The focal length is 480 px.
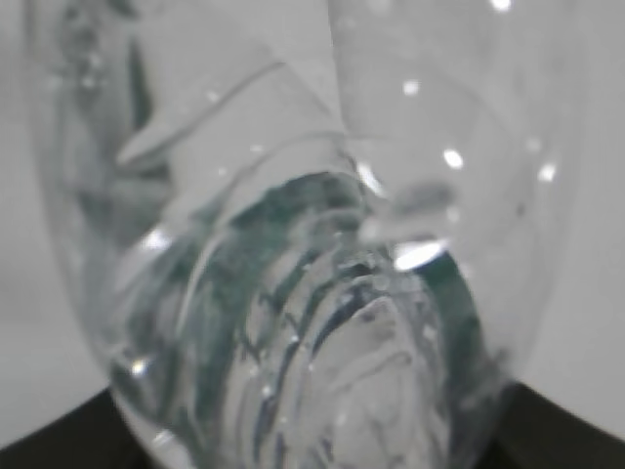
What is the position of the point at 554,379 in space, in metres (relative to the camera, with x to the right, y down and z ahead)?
(0.183, 0.124, 0.370)

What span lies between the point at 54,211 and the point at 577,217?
367 mm

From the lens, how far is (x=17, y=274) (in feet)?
0.734

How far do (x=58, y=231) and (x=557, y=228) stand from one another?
342mm

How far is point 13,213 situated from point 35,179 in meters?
0.022

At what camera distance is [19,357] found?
0.703ft

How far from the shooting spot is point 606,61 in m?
0.389

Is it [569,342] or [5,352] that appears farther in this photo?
[569,342]

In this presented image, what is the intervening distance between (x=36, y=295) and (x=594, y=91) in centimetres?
41.7

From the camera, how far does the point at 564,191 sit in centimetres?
37.5

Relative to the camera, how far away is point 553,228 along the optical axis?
1.223 feet

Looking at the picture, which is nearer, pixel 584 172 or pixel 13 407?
pixel 13 407

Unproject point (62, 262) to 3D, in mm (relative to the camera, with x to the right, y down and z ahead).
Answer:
(-126, 23, 241)

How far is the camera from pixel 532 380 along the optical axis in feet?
1.243

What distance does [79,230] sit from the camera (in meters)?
0.243

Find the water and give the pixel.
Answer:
(322, 322)

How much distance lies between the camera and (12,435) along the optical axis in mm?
203

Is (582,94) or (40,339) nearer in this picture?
(40,339)
